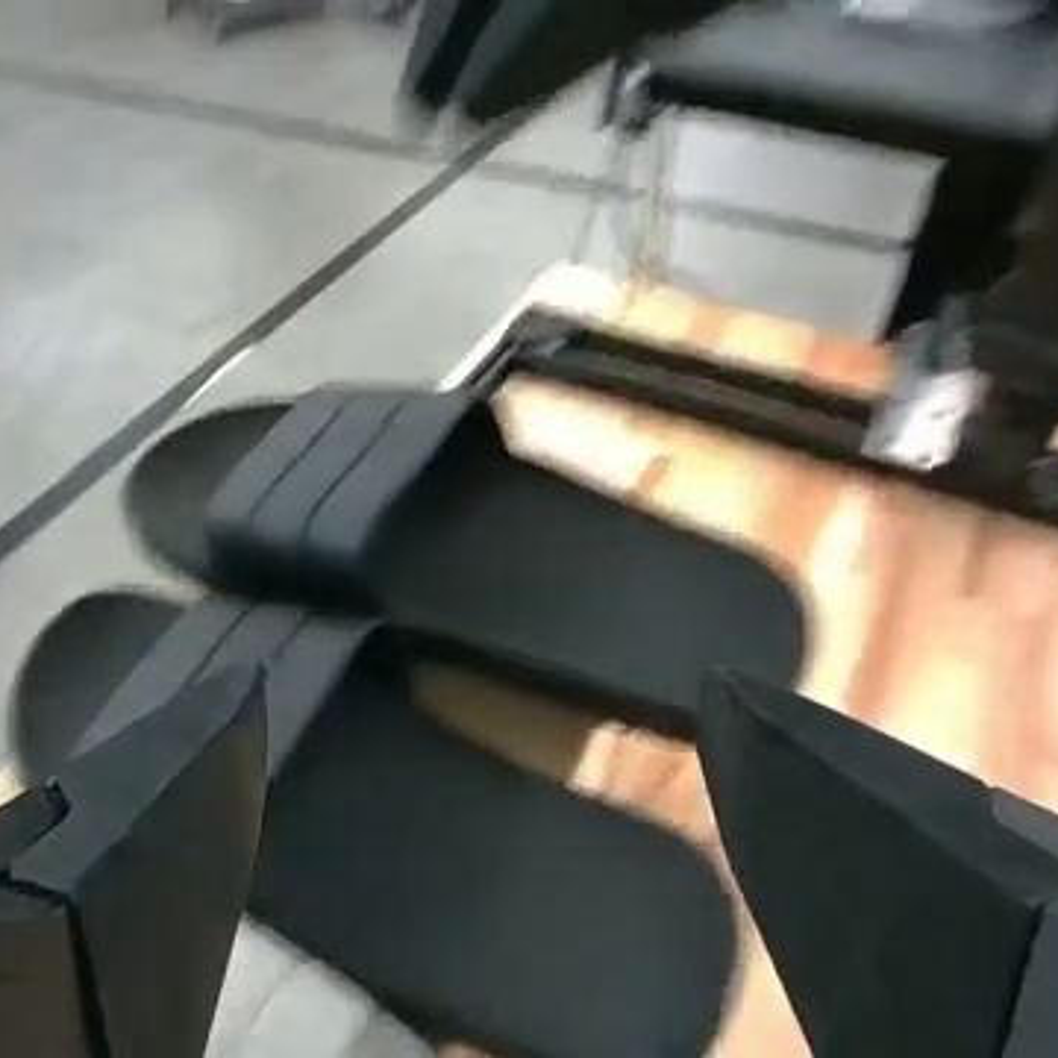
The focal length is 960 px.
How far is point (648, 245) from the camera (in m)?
1.390
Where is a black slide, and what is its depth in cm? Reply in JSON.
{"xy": [342, 501], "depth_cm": 33.9}
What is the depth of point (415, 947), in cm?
27.6
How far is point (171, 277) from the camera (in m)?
2.621
